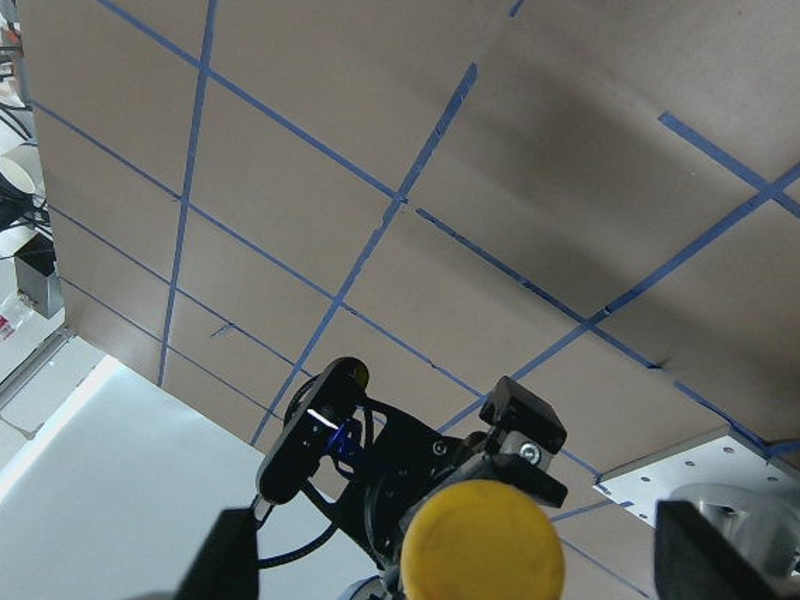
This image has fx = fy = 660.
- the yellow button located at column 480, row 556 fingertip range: 1.3 centimetres
